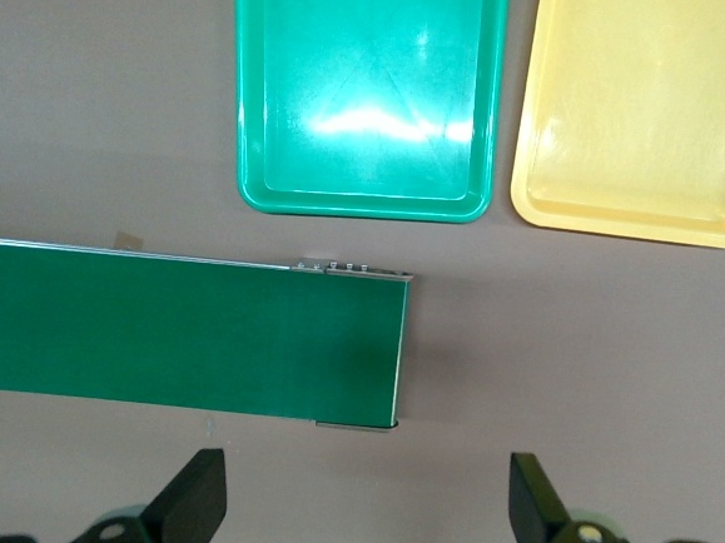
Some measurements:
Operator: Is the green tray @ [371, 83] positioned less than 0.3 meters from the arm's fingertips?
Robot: No.
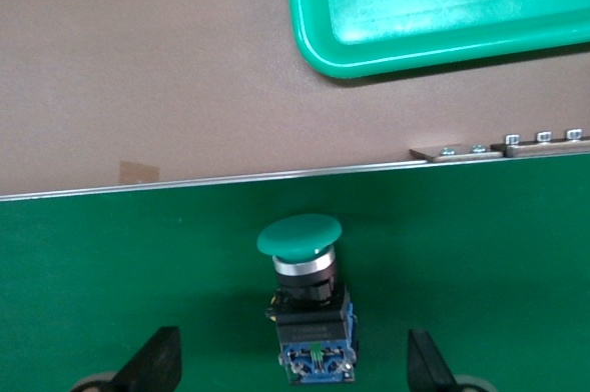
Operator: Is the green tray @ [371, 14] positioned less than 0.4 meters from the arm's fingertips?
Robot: Yes.
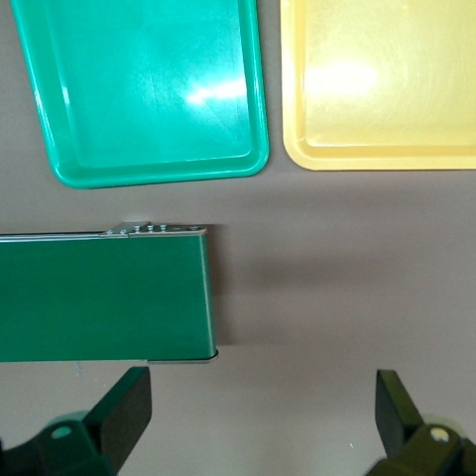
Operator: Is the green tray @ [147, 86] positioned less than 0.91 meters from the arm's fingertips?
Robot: Yes.
